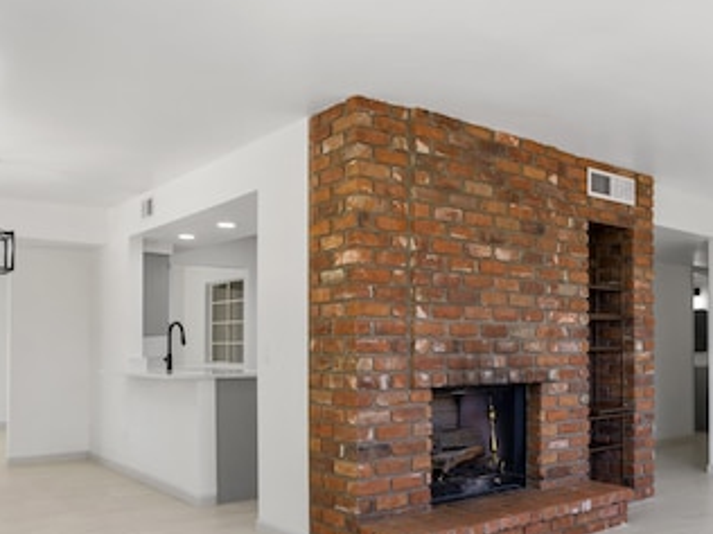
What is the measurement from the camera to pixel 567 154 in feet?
15.6

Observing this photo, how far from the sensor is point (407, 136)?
3.94 meters

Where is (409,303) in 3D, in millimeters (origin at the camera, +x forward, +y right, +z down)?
(3851, 281, 195)

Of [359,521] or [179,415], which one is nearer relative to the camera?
[359,521]

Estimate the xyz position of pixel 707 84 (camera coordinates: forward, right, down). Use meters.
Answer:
(3.53, 1.67, -0.86)

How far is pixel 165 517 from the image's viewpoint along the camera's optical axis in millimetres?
4885

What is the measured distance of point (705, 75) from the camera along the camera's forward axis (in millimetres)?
3418

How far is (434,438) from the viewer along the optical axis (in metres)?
4.21

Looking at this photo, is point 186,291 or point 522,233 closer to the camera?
point 522,233

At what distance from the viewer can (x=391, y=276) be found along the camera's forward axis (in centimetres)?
380

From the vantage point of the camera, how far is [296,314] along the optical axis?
13.6ft

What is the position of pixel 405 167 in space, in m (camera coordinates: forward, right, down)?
(3.92, 0.26, -0.50)

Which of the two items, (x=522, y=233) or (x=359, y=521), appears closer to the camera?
(x=359, y=521)

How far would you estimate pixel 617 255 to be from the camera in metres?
5.37

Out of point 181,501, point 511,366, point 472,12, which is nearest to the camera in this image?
point 472,12

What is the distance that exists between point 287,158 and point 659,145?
2.28m

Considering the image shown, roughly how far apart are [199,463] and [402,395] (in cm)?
214

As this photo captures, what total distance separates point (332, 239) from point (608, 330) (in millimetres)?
2571

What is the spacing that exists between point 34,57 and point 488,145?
7.59 ft

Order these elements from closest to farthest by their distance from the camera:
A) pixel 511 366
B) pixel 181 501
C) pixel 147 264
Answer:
pixel 511 366 → pixel 181 501 → pixel 147 264

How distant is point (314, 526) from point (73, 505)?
2.30 metres

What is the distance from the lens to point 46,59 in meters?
3.42

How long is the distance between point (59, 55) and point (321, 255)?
148 centimetres
